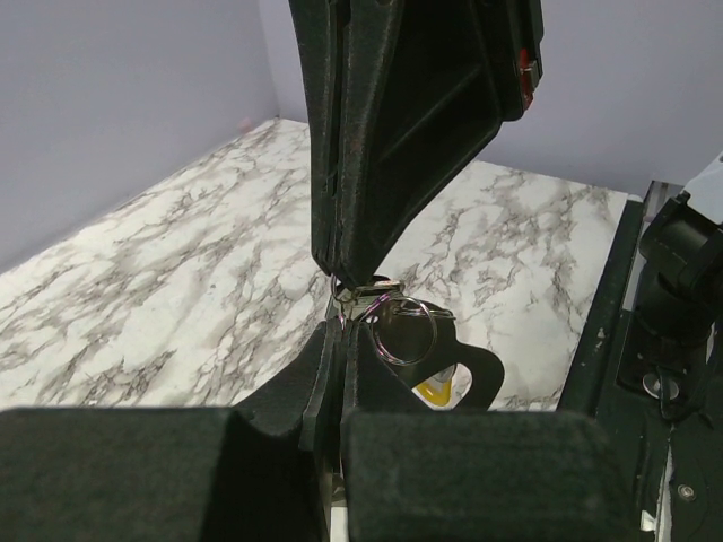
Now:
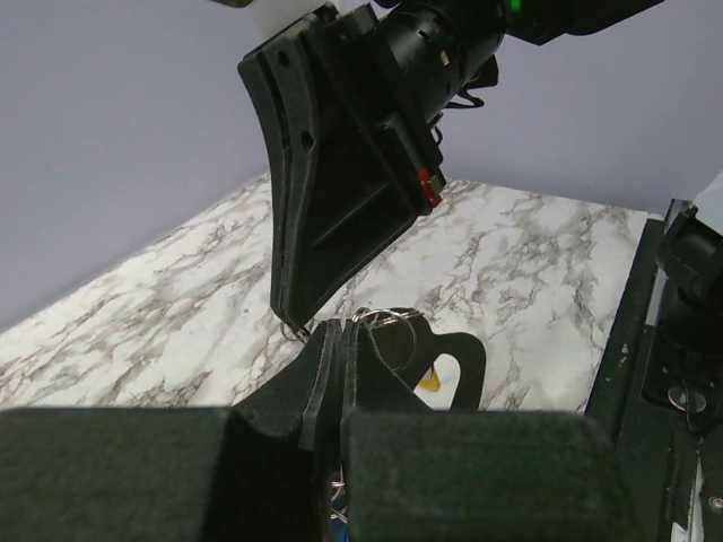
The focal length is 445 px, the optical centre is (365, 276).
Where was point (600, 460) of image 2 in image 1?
on the gripper
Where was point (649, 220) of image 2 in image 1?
[628, 202]
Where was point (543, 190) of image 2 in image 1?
[525, 166]
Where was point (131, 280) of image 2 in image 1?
[88, 250]
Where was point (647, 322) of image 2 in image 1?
[624, 306]
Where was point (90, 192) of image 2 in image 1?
[40, 153]
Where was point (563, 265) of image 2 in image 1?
[542, 246]
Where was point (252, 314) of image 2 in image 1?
[219, 290]
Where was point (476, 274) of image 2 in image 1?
[454, 253]
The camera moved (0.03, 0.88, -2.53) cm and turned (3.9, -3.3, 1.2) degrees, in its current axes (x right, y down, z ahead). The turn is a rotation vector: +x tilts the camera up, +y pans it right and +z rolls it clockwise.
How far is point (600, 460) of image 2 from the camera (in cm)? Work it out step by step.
Same point in image 1: it moves with the camera, so can't triangulate
Depth ≈ 3.3 cm
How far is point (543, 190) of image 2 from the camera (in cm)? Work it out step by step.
Same point in image 1: (525, 166)
Lens distortion: small
Corrected for the turn = (525, 166) rotated by (-3.9, 3.3, -1.2) degrees = (550, 192)
Shift in x = 550 - 543 = 7 px, too small to triangulate
Depth ≈ 78.3 cm
